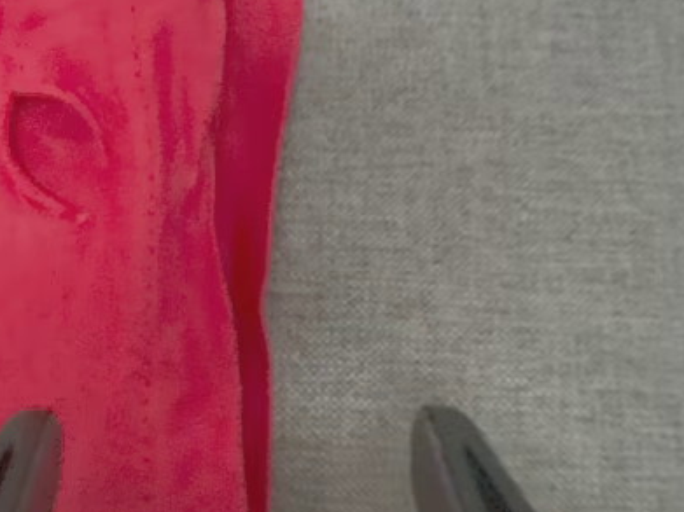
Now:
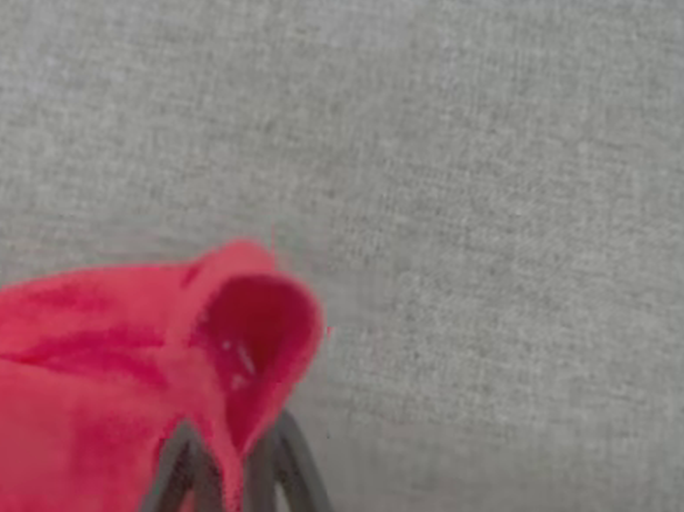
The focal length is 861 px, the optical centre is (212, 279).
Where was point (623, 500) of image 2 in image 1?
out of view
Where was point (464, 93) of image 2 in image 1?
out of view
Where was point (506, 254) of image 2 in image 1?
out of view
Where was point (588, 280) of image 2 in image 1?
out of view
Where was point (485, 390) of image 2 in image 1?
out of view
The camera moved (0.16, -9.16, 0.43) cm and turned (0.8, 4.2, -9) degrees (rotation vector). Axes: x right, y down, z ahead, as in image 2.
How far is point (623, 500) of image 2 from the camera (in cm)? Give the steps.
Same point in image 1: out of view, so can't triangulate
Depth by eye ≈ 15.2 cm
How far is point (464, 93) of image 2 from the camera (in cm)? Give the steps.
Same point in image 1: out of view, so can't triangulate
Depth by eye ≈ 18.0 cm
